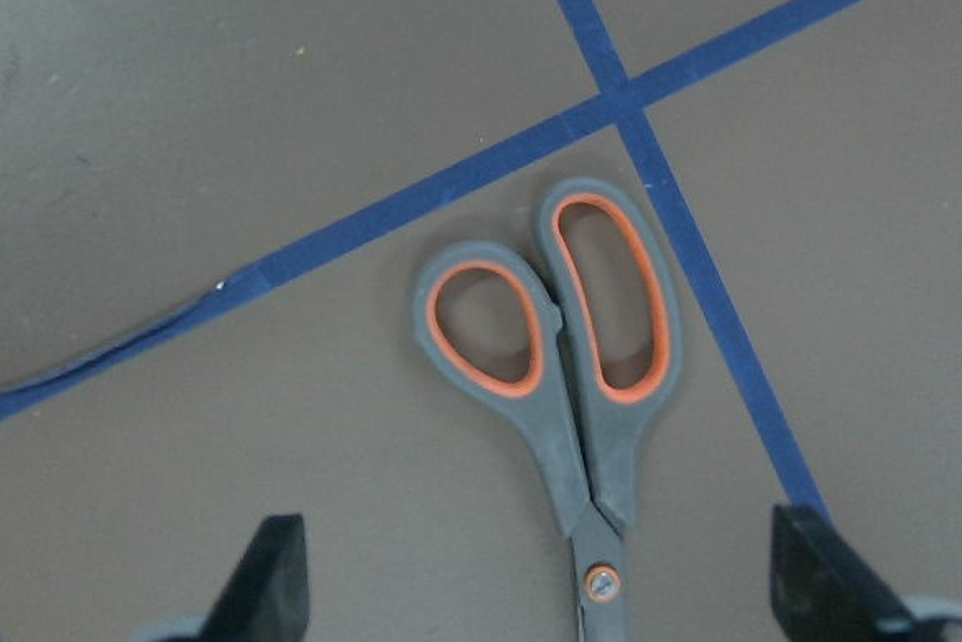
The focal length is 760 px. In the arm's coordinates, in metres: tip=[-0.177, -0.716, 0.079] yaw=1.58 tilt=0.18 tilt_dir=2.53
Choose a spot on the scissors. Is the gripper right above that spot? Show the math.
Scissors: at (602, 448)
Going straight down, the gripper lands at: (493, 451)
Gap right in the image ≈ 0.031 m
Gap up in the image ≈ 0.002 m
Image right, in the arm's axes = (cos(yaw), sin(yaw)) = (cos(1.58), sin(1.58)) = (-0.009, 1.000)
Image up, in the arm's axes = (-sin(yaw), cos(yaw)) = (-1.000, -0.009)
Move = gap right × image right + gap up × image up = 0.031 × (-0.009, 1.000) + 0.002 × (-1.000, -0.009) = (-0.002, 0.031) m
New position = tip + move = (-0.177, -0.716) + (-0.002, 0.031) = (-0.179, -0.685) m
Distance to move = √((-0.002)² + 0.031²) = 0.031 m
Lined up (within 0.02 m)? 0.031 ≥ 0.02, so no
